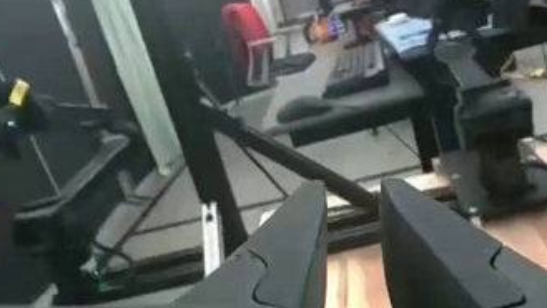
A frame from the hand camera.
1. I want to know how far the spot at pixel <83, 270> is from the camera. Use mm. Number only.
787
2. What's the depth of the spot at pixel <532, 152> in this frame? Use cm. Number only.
74.2
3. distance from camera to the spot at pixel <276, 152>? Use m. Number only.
0.683
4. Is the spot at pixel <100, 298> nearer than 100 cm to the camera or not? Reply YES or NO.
YES.
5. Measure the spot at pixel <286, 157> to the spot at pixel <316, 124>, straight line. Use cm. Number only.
42.9
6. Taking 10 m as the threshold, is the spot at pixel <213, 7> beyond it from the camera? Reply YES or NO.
NO.
